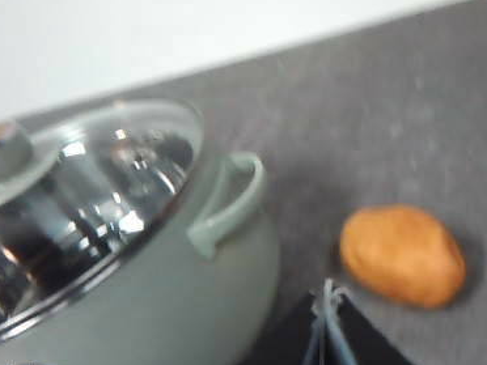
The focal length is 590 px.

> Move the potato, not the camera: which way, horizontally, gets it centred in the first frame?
left
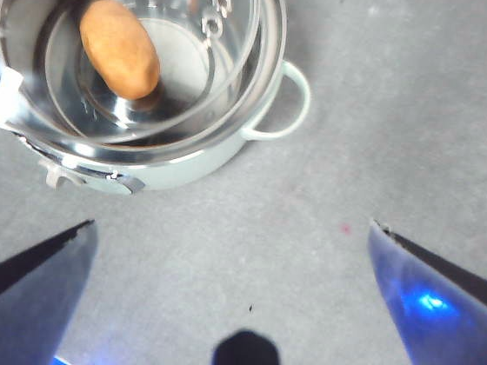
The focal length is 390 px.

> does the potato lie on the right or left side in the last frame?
left
